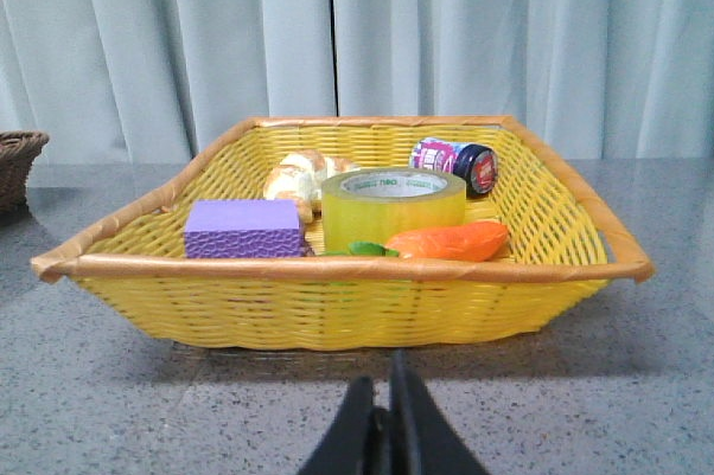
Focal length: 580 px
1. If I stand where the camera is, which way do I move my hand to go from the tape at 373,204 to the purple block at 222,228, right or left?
left
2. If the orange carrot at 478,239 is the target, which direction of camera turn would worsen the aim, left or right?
left
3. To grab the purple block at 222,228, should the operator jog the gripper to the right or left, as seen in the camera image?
left
